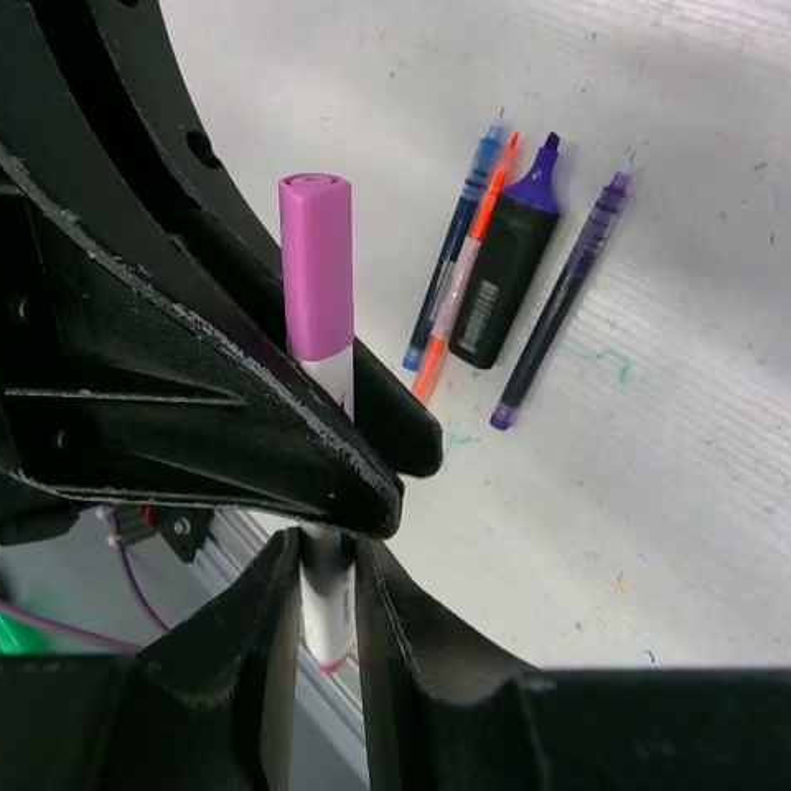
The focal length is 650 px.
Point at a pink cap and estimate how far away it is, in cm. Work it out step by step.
Location: (313, 198)
Edge pixels: (314, 174), (320, 359)
Size in pixels = sqrt((320 - 314)^2 + (359 - 174)^2) = 185 px
Actual size: about 3.1 cm
Depth = focal length * actual size / size in pixels = 650 * 3.1 / 185 = 10.9 cm
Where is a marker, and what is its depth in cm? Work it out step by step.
Location: (526, 218)
Edge pixels: (463, 357), (559, 140)
Size in pixels = sqrt((559 - 463)^2 + (357 - 140)^2) = 237 px
Actual size: about 9.6 cm
Depth = focal length * actual size / size in pixels = 650 * 9.6 / 237 = 26.3 cm
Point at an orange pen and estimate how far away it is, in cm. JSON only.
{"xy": [435, 355], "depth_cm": 30.9}
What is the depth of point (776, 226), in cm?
21.1
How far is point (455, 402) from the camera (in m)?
0.32
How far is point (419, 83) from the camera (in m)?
0.29
